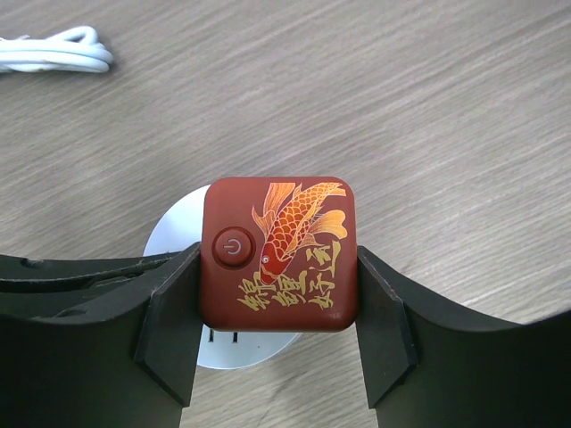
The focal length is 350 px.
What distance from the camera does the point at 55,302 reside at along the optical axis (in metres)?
0.12

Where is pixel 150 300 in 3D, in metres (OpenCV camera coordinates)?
(-0.034, 0.022, 0.088)

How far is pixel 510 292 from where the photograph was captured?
0.686ft

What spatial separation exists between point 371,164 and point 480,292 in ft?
0.34

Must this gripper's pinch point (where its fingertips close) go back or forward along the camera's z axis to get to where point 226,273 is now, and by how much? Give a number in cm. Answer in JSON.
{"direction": "back", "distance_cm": 3.0}

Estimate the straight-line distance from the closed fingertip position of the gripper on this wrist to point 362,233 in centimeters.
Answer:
9.2

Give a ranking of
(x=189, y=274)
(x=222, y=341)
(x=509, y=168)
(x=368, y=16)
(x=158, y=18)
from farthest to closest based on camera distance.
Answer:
(x=158, y=18) → (x=368, y=16) → (x=509, y=168) → (x=222, y=341) → (x=189, y=274)

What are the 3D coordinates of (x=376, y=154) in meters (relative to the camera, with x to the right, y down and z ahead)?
(0.059, -0.039, 0.231)

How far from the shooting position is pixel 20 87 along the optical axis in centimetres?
27.5

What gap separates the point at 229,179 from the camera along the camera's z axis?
130mm

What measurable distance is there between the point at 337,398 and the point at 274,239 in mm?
143

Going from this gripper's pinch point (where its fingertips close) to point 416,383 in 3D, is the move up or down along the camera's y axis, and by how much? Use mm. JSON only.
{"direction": "down", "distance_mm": 19}

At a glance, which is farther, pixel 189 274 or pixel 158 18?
pixel 158 18

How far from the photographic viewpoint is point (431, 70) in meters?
0.23

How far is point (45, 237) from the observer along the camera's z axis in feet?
0.83

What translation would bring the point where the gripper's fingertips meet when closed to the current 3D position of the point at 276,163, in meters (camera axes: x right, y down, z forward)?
(-0.005, -0.052, 0.090)

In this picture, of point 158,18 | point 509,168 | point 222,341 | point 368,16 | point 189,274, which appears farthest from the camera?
point 158,18

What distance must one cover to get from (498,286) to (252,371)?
160 millimetres

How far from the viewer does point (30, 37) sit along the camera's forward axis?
280mm

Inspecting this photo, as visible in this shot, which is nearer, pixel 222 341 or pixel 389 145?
pixel 222 341

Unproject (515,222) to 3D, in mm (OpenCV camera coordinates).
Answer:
(142, 6, 215)

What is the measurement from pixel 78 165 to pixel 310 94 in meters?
0.18

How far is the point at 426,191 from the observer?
0.735 ft

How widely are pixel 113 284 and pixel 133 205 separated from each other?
123 millimetres

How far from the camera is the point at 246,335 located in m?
0.17

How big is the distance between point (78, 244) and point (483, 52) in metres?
0.31
